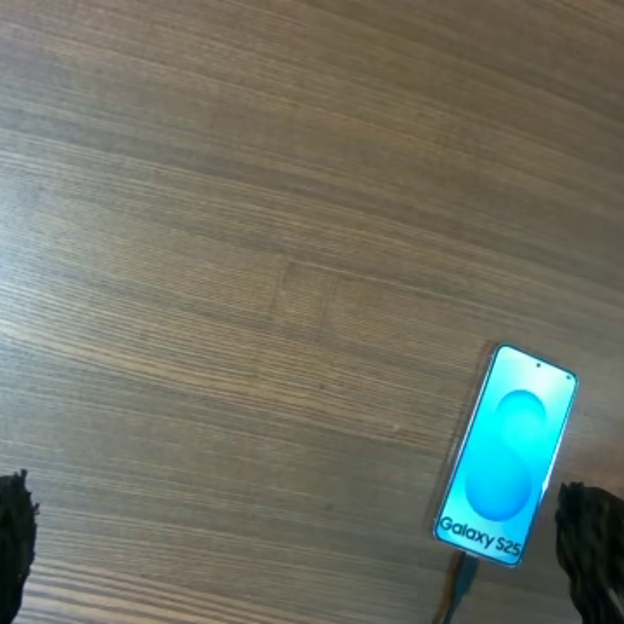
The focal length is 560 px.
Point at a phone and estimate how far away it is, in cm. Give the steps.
Location: (501, 470)
Edges: (473, 554), (538, 360)
Span in the image = √((538 - 473)² + (554 - 360)²) = 205 px
True span ≈ 14.5 cm
Distance from the camera = focal length × true span / span in the image = 560 × 14.5 / 205 = 39.6 cm
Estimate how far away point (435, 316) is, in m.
0.406
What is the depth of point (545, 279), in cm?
42.5
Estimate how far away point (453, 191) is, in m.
0.417
